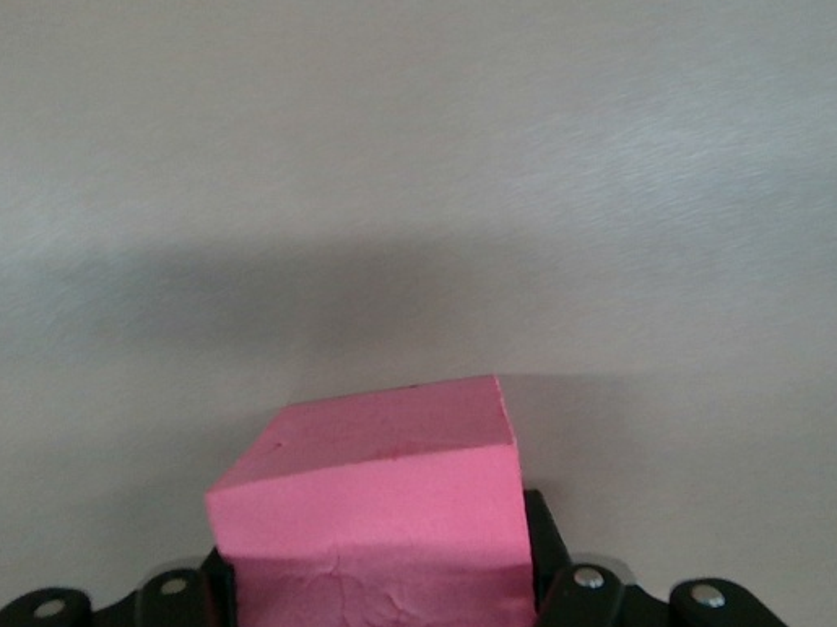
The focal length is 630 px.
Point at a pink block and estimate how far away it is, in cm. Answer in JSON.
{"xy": [368, 522], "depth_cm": 11.7}
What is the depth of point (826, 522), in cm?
17.1
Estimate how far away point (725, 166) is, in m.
0.164
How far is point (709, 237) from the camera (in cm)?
16.5
